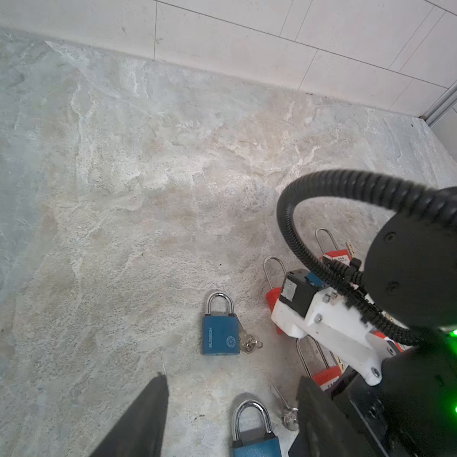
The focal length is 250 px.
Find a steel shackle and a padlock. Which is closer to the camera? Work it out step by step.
Steel shackle: pixel (217, 294), depth ~ 28.4 cm
Padlock: pixel (268, 443), depth ~ 22.5 cm
Compare the depths: 22.5 < 28.4
Closer to the camera: padlock
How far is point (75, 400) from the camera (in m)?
0.209
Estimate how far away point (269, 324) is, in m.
0.294
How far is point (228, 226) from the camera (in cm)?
34.1
